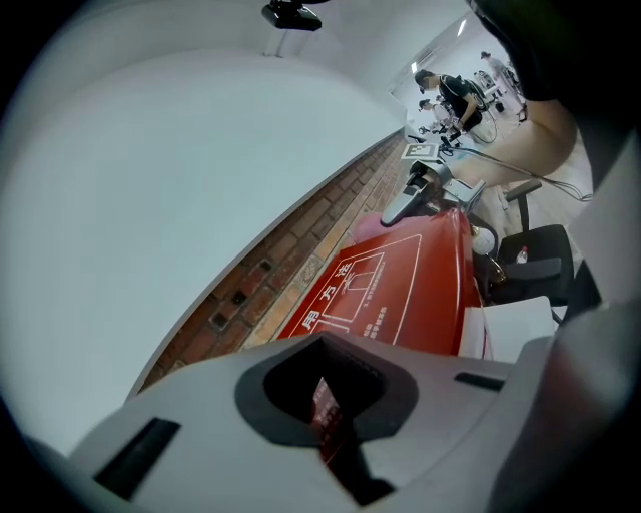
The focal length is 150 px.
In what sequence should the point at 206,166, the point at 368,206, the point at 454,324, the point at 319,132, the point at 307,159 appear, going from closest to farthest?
the point at 454,324, the point at 206,166, the point at 307,159, the point at 319,132, the point at 368,206

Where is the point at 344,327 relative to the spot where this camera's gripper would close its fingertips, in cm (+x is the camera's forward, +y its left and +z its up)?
(1.2, -1.4, -0.5)

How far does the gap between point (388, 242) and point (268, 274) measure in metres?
0.37

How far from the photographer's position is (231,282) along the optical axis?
38.4cm

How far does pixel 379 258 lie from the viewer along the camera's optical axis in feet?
0.51

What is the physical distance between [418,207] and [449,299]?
0.648 feet

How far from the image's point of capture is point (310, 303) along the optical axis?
200mm

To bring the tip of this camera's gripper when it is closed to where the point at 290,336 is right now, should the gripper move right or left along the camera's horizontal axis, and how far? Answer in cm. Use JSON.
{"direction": "left", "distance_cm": 4.1}

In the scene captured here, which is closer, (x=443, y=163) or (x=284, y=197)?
(x=443, y=163)

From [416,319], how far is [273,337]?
41.3cm

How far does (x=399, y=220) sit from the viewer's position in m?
0.23

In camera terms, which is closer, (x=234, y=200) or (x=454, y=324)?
(x=454, y=324)

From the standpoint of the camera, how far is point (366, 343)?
0.09m

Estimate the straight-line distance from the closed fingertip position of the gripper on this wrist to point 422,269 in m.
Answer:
0.09

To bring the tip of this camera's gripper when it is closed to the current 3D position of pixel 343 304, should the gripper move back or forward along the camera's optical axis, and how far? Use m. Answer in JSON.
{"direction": "forward", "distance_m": 0.041}

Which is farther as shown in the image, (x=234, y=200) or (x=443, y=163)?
(x=234, y=200)

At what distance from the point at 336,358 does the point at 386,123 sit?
6.036 ft

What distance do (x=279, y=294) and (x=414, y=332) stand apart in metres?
0.41

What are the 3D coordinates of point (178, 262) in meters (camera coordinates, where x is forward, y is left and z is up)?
(0.223, 0.257, -0.007)

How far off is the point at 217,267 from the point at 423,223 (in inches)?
12.85

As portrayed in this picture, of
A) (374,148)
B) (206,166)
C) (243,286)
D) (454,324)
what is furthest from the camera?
(374,148)

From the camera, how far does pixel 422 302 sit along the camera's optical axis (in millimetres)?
98

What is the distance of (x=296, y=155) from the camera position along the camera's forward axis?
0.43 meters

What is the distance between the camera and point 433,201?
8.39 inches

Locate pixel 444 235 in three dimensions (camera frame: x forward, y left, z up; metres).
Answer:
(0.117, -0.117, 0.021)

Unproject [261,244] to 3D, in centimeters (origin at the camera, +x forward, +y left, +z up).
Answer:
(45.2, 17.3, 4.1)

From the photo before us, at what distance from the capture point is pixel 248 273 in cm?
41.3
